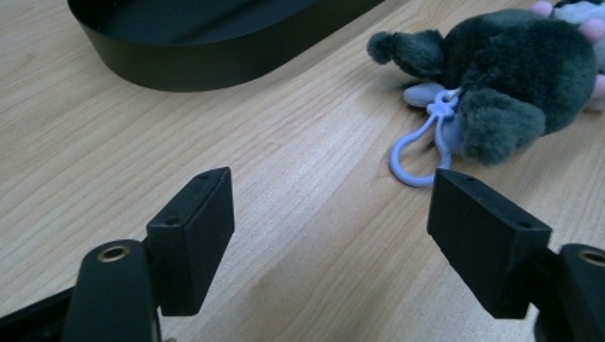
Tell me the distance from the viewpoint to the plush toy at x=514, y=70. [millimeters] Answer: About 134 mm.
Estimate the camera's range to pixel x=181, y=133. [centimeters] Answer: About 16.5 cm.
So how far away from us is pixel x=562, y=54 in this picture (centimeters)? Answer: About 13.2 cm.
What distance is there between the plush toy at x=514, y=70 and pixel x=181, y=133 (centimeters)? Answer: About 16.1 cm.
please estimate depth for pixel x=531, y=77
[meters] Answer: About 0.132 m.
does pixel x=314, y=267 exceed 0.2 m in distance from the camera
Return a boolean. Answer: False
